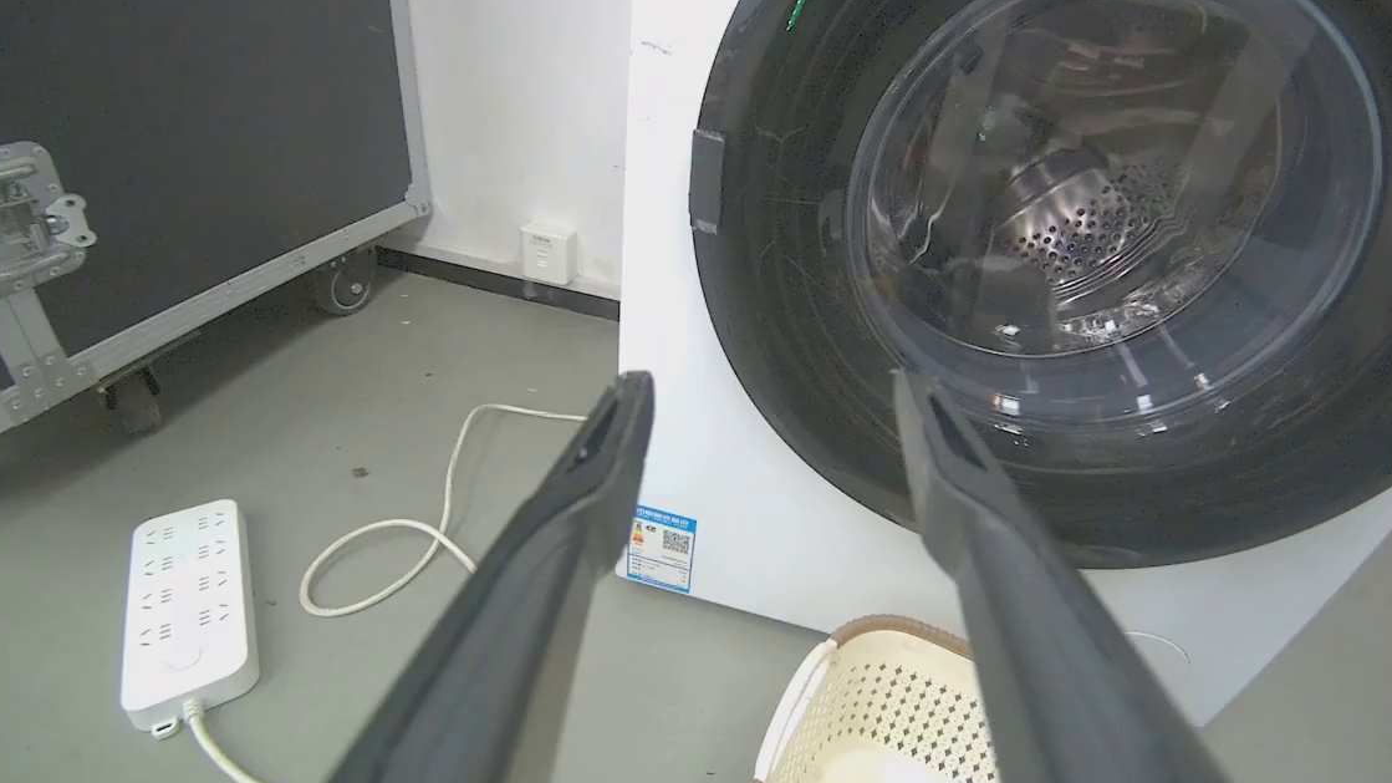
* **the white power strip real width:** 11.2 cm
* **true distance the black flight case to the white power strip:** 54.8 cm
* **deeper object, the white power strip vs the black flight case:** The black flight case
